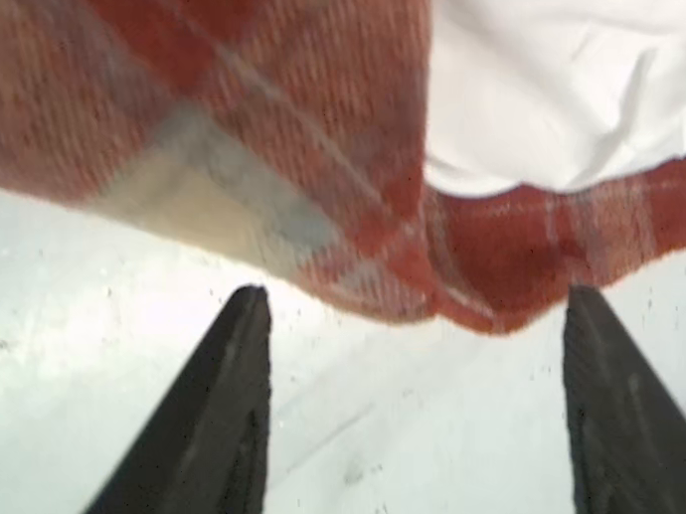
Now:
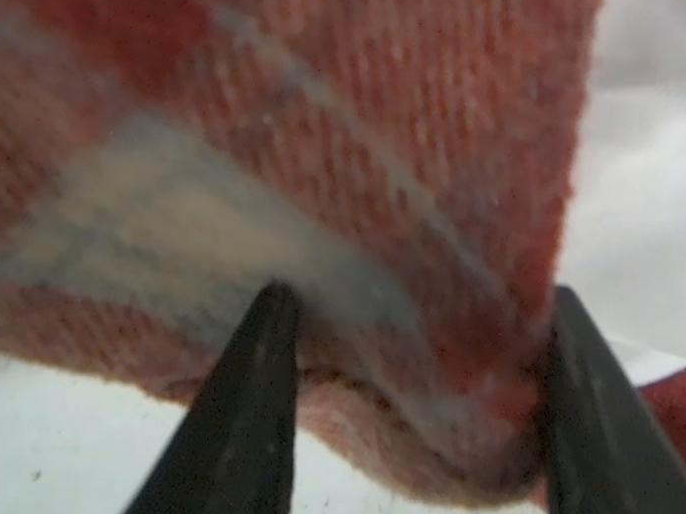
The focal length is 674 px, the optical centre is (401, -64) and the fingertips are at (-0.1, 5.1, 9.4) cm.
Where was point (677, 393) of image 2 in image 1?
[524, 221]
